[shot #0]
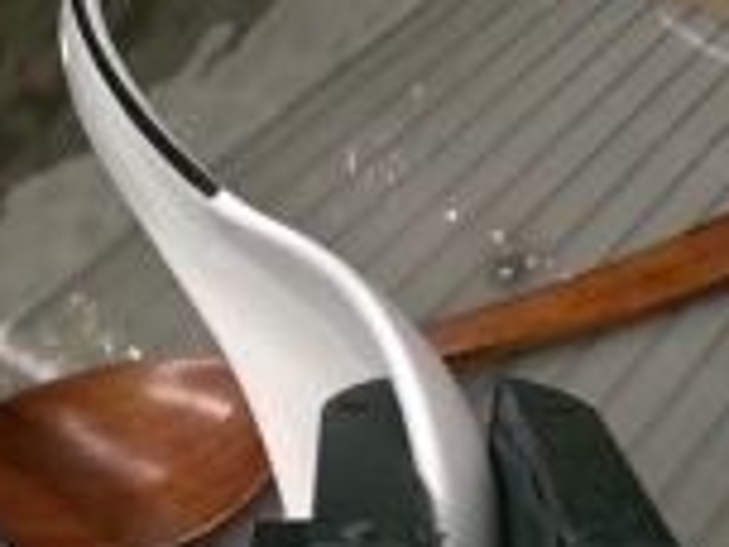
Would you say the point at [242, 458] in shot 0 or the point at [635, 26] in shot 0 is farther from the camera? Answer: point at [635, 26] in shot 0
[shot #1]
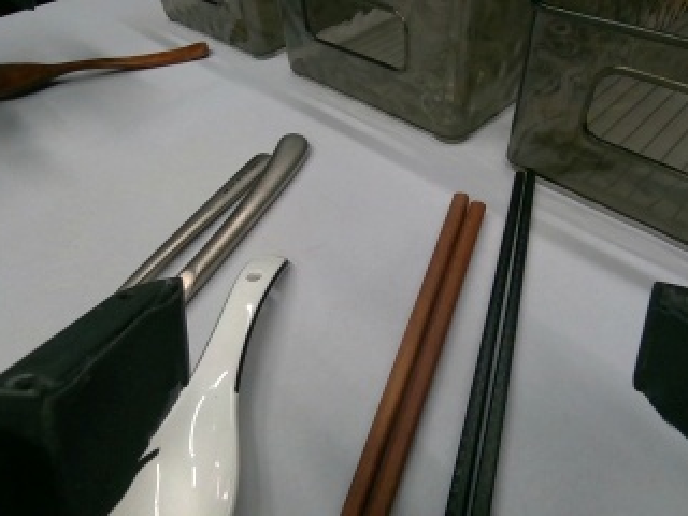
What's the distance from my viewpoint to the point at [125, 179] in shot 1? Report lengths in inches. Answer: 10.5
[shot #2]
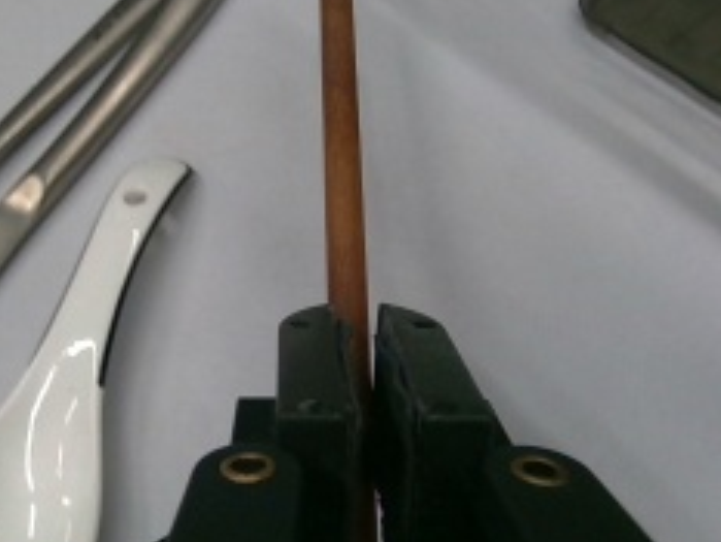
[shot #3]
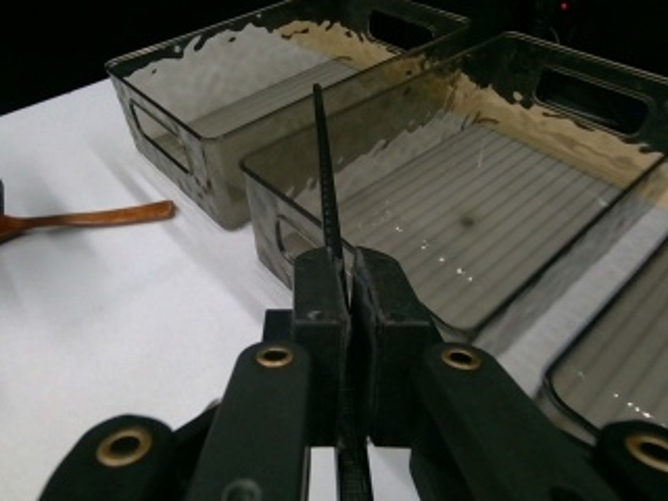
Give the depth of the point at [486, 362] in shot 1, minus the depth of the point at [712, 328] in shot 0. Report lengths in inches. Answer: -2.5
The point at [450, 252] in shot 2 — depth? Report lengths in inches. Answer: 6.7
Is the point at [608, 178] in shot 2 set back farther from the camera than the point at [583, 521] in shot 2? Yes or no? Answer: Yes
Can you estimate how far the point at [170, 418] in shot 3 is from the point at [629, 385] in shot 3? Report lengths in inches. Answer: 9.2
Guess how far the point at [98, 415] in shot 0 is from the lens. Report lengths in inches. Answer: 7.7
